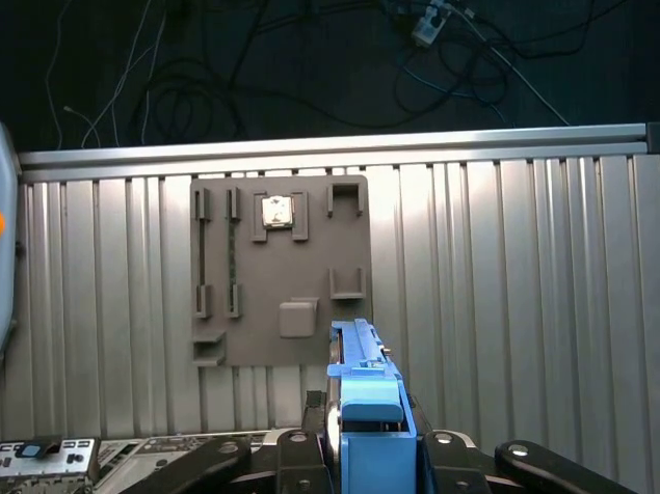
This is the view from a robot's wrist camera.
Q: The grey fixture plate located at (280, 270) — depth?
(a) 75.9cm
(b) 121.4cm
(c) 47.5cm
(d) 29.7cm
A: c
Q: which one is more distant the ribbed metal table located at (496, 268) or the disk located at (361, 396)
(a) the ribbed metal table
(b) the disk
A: a
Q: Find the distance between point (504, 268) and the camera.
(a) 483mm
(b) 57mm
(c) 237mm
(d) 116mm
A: a
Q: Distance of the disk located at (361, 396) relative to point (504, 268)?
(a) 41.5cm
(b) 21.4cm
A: a
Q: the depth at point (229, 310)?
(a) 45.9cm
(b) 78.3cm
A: a
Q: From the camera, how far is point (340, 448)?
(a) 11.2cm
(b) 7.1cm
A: a
